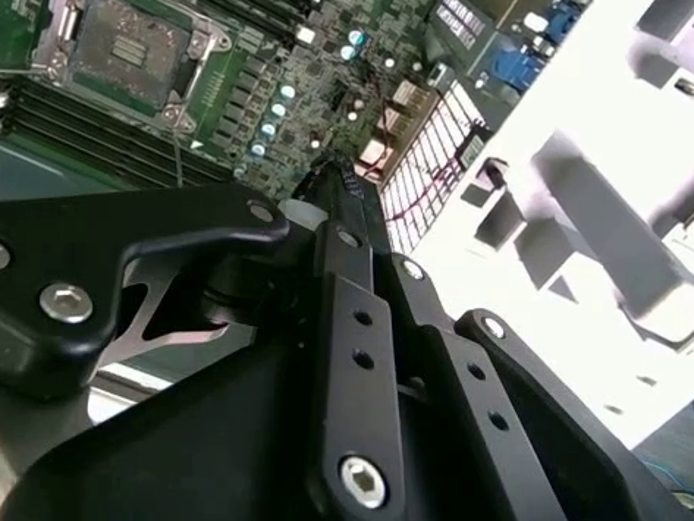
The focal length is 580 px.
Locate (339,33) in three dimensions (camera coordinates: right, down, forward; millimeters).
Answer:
(-4, -127, 321)

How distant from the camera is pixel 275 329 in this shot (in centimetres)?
11.2

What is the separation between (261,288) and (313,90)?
0.814ft

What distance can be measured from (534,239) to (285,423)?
0.368 metres

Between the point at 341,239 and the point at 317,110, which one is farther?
the point at 317,110

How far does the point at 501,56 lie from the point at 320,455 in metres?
0.191

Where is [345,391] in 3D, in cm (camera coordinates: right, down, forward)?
(0.0, 1.8, 7.9)

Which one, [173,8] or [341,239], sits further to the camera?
[173,8]

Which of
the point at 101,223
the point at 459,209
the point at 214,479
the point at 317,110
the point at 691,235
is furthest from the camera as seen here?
the point at 691,235

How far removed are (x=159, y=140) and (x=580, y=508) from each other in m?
0.316

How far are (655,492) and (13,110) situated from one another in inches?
14.38

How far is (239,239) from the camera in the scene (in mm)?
108

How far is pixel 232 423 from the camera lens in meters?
0.075

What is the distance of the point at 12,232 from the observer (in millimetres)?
79

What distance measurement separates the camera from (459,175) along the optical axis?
215 millimetres

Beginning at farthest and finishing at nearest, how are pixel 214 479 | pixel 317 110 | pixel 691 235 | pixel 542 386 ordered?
pixel 691 235 > pixel 317 110 > pixel 542 386 > pixel 214 479

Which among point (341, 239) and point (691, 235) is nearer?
point (341, 239)

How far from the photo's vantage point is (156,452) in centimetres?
6.5

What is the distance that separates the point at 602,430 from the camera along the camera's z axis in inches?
4.19

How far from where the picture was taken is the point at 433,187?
245mm

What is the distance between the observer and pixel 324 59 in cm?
32.9

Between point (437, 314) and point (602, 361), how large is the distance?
42.7 centimetres

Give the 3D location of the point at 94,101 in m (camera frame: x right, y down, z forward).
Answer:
(-0.152, -0.095, 0.334)
